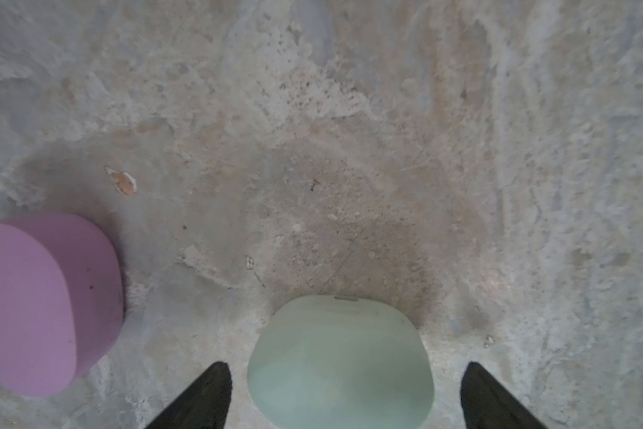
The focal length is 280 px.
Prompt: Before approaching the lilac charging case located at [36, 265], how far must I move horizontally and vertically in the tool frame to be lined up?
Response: Left by 3.8 inches, up by 1.4 inches.

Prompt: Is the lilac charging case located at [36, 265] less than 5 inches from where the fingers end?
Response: Yes.

